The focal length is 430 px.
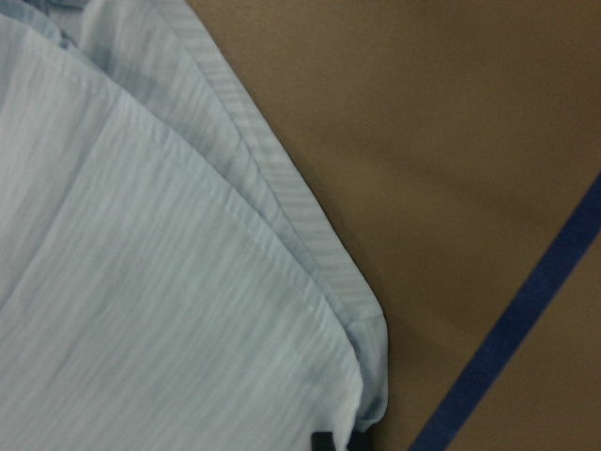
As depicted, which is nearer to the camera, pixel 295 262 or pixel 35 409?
pixel 295 262

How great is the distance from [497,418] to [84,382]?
0.501 ft

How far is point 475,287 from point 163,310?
0.111 meters

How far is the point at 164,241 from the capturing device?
16.0cm

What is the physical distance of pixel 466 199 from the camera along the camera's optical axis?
0.142 metres

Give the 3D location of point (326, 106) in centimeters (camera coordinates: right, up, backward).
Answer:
(0.8, 4.0, -14.8)

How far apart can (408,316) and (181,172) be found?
0.311ft

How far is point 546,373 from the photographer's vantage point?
5.56 inches

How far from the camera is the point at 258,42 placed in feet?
0.493

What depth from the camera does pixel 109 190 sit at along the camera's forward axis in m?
0.163

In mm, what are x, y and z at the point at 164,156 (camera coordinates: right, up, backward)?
(-50, 25, -158)

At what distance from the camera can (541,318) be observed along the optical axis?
0.141 meters

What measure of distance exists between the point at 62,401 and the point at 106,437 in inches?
0.91

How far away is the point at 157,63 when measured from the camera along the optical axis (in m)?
0.157

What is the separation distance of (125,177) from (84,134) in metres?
0.022

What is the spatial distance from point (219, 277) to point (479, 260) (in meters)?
0.090

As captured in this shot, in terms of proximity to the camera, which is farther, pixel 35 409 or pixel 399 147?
pixel 35 409

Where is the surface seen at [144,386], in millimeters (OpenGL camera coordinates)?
(-60, -62, -166)

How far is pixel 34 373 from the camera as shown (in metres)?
0.174

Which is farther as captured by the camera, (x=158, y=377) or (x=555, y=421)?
(x=158, y=377)

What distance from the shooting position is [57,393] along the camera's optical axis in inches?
6.80
